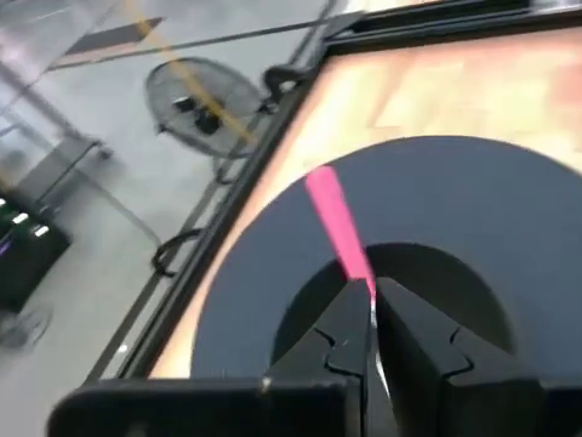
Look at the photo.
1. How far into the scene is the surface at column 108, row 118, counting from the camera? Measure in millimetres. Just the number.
3064
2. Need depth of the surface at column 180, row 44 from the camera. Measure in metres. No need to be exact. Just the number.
3.37
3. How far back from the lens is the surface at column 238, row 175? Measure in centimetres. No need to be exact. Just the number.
48
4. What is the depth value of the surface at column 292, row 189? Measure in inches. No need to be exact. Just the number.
17
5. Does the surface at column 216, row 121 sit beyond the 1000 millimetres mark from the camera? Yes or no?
Yes.
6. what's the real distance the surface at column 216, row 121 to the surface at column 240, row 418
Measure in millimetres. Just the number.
1737
